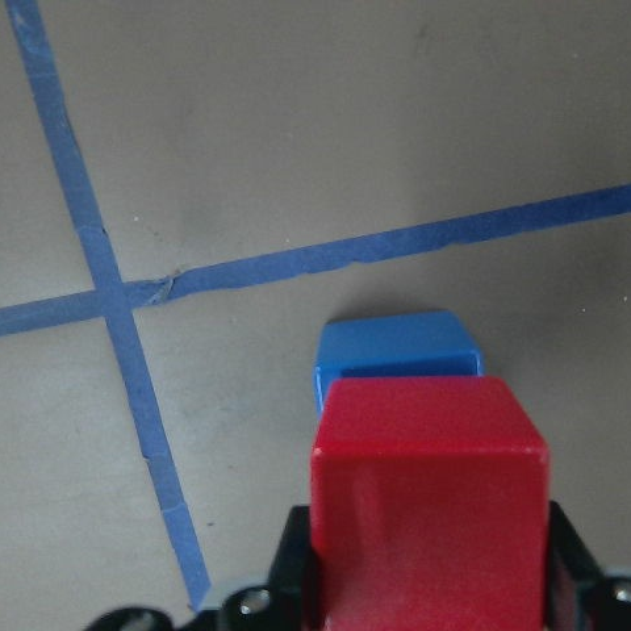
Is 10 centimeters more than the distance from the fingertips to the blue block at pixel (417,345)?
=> yes
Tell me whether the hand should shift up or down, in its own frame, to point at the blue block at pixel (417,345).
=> up
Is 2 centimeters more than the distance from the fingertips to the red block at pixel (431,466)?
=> no
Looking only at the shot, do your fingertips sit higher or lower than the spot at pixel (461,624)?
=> higher
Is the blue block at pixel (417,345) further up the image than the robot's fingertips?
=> yes
